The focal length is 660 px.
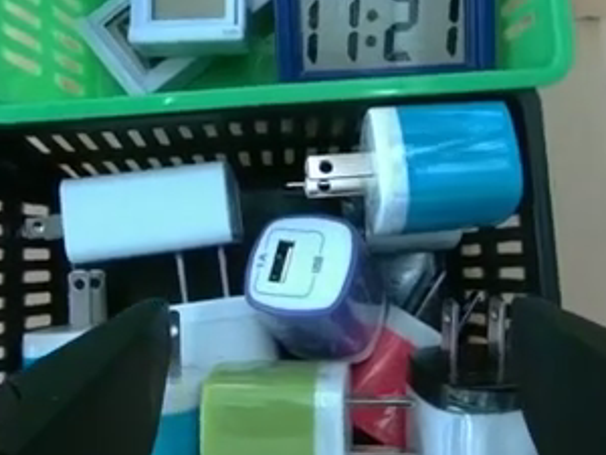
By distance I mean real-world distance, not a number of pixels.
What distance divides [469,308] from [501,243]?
0.087 feet

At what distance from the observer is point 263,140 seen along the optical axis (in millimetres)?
184

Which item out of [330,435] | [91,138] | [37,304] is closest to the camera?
[330,435]

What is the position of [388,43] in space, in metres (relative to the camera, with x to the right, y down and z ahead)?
(0.024, -0.052, 0.185)

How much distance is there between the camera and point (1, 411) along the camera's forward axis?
0.220ft

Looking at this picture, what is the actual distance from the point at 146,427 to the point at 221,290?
10.8 centimetres

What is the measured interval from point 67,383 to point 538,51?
5.58 inches

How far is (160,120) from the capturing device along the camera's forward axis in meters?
0.166

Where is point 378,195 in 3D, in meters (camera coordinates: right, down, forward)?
(0.018, -0.008, 0.156)

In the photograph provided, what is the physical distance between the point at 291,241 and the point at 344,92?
4.0cm

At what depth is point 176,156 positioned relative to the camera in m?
0.194

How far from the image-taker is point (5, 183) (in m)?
0.182

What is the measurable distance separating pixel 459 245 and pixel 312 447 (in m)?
0.080

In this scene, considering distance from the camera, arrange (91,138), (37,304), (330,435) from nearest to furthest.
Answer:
(330,435), (91,138), (37,304)

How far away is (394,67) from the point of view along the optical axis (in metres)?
0.185

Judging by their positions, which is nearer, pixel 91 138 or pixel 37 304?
pixel 91 138

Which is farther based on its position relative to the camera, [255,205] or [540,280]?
[255,205]

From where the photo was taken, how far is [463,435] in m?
0.151

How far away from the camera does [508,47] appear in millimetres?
180

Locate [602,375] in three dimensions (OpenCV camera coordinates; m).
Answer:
(0.036, 0.018, 0.081)

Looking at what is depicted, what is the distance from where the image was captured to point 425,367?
0.163 m

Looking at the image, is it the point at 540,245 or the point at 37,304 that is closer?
the point at 540,245
